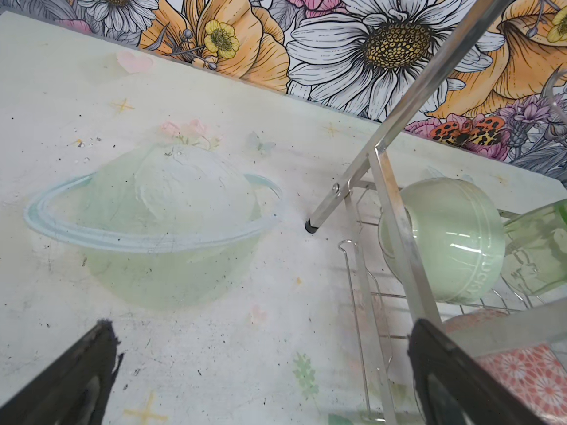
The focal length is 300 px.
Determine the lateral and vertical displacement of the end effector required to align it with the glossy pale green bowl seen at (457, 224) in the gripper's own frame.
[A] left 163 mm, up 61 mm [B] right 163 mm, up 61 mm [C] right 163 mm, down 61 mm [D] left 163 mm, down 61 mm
[C] right 163 mm, down 61 mm
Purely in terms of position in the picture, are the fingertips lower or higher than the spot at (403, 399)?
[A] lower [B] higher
[B] higher
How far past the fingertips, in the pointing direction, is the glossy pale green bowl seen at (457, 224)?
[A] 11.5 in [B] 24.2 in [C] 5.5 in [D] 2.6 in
[C] 5.5 in
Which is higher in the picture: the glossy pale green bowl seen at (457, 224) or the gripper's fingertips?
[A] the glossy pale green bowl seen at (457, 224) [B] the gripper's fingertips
[A] the glossy pale green bowl seen at (457, 224)
